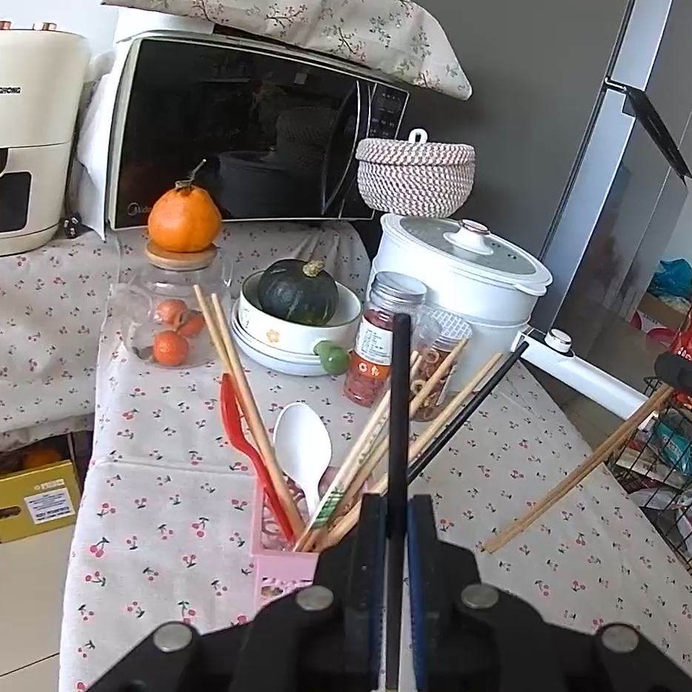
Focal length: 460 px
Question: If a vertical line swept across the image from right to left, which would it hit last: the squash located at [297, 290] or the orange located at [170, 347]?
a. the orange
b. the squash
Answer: a

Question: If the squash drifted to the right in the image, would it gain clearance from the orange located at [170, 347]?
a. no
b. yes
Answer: b

